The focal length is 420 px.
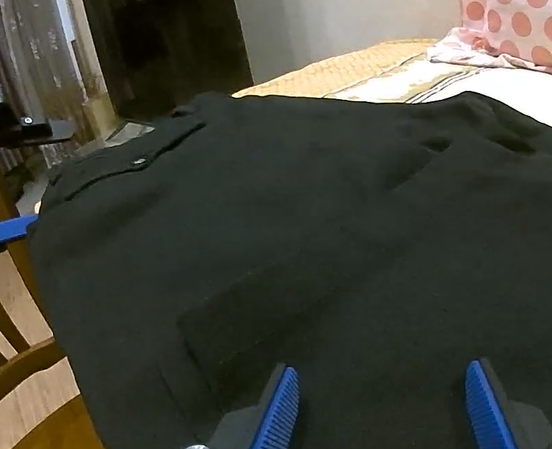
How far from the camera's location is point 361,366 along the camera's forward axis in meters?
0.123

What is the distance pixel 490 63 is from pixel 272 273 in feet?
1.302

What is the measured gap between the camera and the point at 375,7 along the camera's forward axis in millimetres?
689

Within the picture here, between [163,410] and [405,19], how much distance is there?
711 mm

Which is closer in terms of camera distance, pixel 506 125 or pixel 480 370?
pixel 480 370

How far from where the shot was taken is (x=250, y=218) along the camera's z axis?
0.679 ft

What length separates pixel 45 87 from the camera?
2.486 meters

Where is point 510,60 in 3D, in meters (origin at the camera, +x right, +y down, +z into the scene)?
(0.250, -0.193, 0.402)

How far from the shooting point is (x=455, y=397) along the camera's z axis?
0.105 metres

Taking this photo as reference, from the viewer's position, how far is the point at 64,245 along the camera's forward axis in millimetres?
240

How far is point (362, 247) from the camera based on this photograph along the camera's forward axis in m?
0.162

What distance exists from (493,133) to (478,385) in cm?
15.8

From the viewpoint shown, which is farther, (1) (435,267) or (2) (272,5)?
(2) (272,5)

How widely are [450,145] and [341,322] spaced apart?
11.8 cm

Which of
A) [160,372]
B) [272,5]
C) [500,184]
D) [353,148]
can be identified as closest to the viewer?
[160,372]

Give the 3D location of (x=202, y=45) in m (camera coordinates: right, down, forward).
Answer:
(-0.182, -0.399, 0.899)

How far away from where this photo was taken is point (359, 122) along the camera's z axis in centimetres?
25.8

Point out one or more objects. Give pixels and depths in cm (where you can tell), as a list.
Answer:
- pants (453, 266): 14.3 cm
- wooden chair (11, 369)
